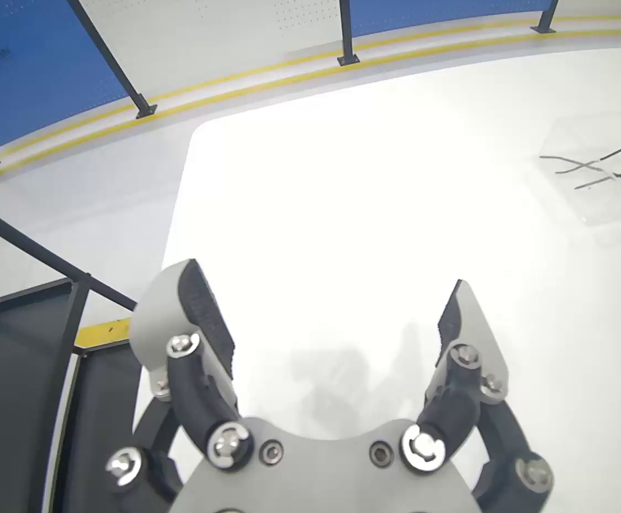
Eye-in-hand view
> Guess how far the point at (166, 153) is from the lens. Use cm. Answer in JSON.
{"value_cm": 171.9}
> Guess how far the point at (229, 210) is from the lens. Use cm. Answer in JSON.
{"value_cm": 30.2}
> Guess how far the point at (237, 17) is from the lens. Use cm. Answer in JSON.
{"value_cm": 164.6}
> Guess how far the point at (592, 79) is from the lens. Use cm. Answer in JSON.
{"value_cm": 31.3}
